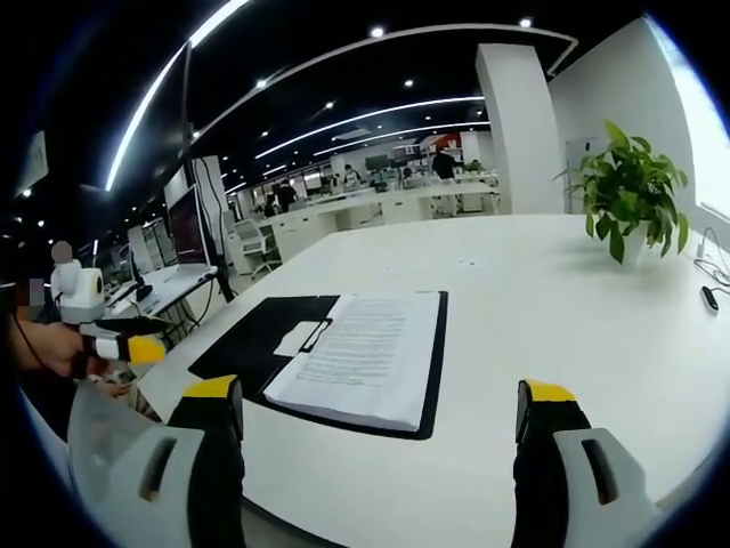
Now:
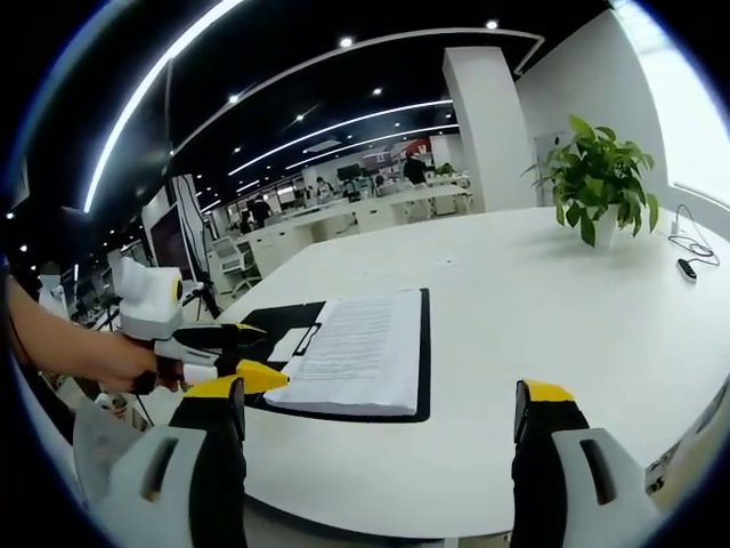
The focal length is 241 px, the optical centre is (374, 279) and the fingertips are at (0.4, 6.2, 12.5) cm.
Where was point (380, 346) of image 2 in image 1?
[390, 351]
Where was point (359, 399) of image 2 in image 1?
[362, 408]
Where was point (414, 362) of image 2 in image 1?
[424, 373]
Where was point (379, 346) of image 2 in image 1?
[389, 351]
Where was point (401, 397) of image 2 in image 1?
[405, 411]
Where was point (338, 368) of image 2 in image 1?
[343, 371]
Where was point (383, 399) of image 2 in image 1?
[386, 411]
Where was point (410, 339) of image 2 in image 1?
[422, 347]
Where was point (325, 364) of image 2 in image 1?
[331, 366]
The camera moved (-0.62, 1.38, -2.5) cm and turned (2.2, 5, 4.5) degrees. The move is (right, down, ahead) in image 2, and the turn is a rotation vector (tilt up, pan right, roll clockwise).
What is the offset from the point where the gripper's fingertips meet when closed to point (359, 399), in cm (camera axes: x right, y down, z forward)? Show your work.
Same point in image 1: (362, 408)
Lens distortion: too large to triangulate
Depth by eye ≈ 26.5 cm
Right of the camera ≈ -1.8 cm
Down from the camera ≈ 14.5 cm
From the fingertips = (right, down, depth) − fingertips = (-1.8, 14.5, 26.5) − (0.4, 6.2, 12.5) = (-2.2, 8.3, 14.0) cm
Between the fingers? no
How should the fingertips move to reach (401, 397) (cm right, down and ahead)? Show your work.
Same point in image 1: (405, 411)
Lens distortion: too large to triangulate
Depth by eye ≈ 25.6 cm
Right of the camera ≈ 3.1 cm
Down from the camera ≈ 13.8 cm
From the fingertips = (right, down, depth) − fingertips = (3.1, 13.8, 25.6) − (0.4, 6.2, 12.5) = (2.7, 7.6, 13.1) cm
Between the fingers? no
